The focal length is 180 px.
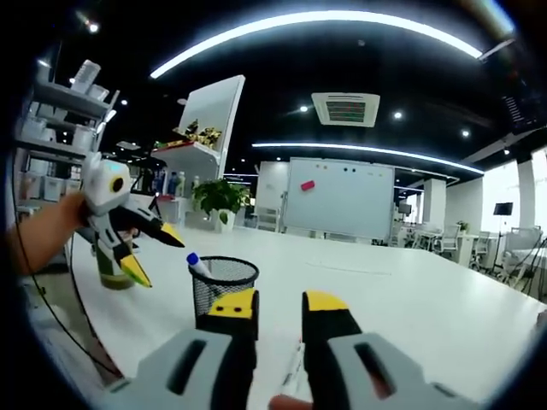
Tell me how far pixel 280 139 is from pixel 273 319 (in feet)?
15.519

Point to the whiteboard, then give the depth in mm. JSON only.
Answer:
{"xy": [340, 198], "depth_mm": 1380}

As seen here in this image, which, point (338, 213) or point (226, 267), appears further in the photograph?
point (338, 213)

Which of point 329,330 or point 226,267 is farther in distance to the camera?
point 226,267

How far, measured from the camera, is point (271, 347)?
0.176 meters

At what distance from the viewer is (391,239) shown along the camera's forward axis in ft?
4.018

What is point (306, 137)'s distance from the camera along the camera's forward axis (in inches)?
169.92

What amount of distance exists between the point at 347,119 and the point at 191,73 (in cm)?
279.3

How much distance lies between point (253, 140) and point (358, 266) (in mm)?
4816

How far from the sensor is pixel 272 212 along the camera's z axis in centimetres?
409.8

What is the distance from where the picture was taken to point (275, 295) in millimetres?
331

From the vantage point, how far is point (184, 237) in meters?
0.709

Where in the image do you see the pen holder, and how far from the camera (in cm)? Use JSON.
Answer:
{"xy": [224, 286], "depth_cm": 16.2}

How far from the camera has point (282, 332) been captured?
0.211 m

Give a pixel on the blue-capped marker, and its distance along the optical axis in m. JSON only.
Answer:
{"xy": [197, 264], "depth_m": 0.171}

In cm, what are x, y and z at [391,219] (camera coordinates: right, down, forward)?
(85.2, 11.1, 124.4)

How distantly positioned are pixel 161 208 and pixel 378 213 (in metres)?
1.562

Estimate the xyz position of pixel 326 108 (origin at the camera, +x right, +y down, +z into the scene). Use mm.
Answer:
(651, -1438, 2367)

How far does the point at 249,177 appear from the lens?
5.525m

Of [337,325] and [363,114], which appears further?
[363,114]
